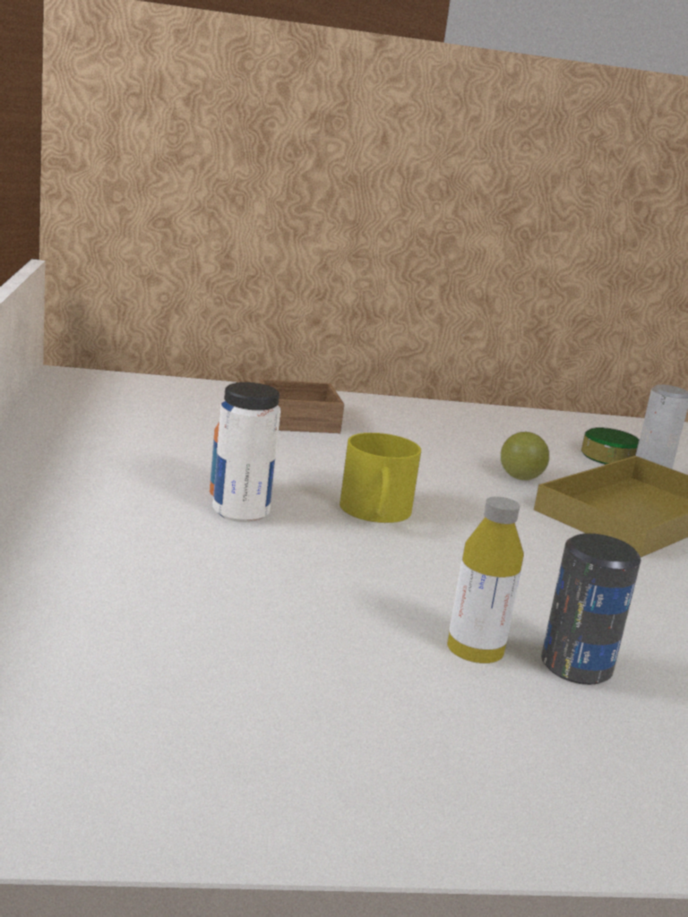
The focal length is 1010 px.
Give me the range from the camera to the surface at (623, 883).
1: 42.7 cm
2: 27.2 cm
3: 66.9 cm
3: 66.9 cm
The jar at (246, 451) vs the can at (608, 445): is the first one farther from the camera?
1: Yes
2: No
2: No
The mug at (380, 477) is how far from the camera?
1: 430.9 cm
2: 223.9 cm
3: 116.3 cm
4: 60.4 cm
3: 116.3 cm
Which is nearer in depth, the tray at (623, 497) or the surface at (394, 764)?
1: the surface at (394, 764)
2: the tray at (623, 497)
1: the surface at (394, 764)
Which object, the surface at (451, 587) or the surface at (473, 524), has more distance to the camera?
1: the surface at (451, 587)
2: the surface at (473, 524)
2: the surface at (473, 524)
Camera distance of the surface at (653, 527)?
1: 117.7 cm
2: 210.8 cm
1: 117.7 cm
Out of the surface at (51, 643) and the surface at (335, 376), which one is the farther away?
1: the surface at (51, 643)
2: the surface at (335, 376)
2: the surface at (335, 376)
